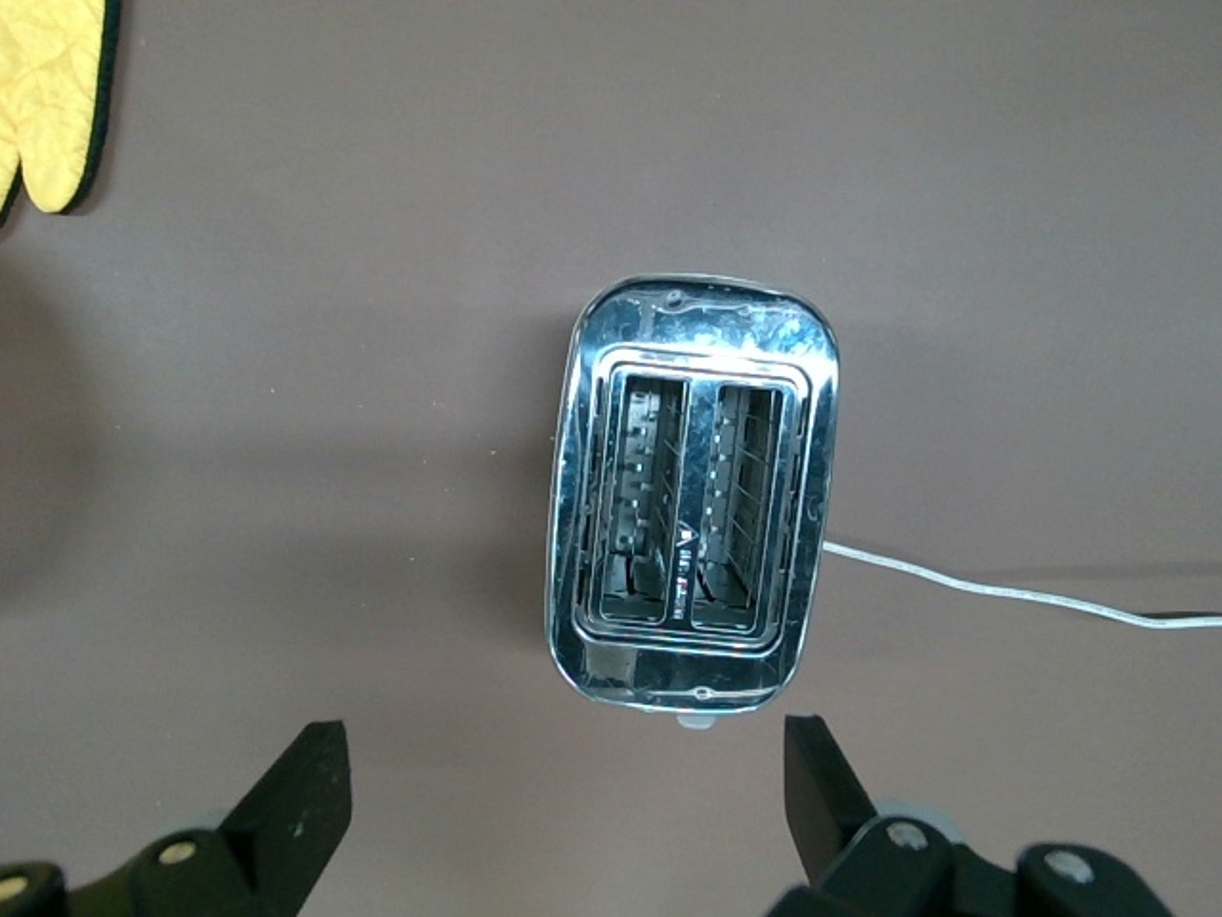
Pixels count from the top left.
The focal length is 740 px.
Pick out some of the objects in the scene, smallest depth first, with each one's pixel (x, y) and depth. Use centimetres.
1. silver metal toaster: [695, 436]; 40.7 cm
2. yellow oven mitt: [56, 56]; 54.1 cm

